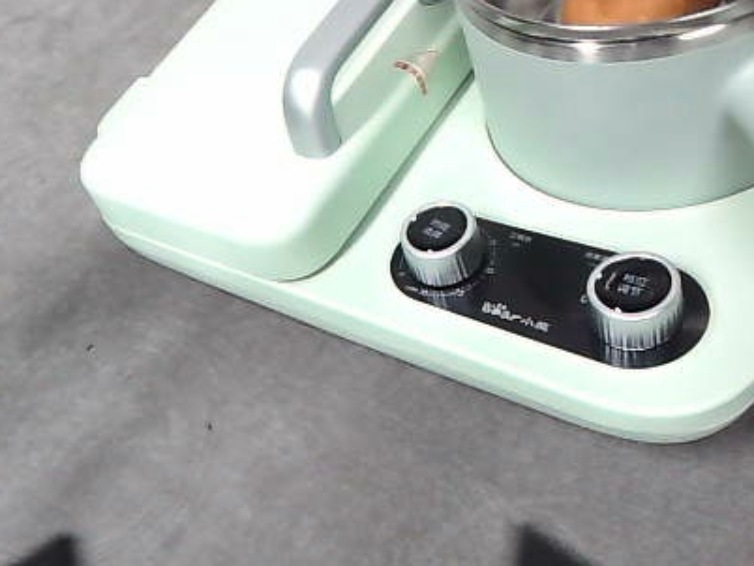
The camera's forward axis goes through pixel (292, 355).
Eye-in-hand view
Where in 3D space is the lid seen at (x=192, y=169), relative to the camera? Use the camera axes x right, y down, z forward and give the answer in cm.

-5.0, -9.3, 42.3

